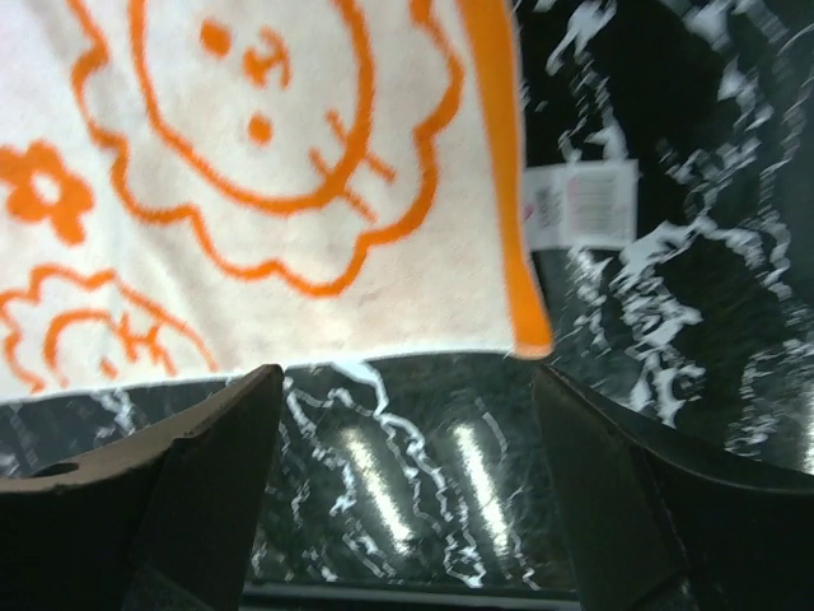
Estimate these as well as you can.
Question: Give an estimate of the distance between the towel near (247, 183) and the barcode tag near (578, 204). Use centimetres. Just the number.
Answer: 13.0

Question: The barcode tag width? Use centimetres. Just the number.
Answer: 3.9

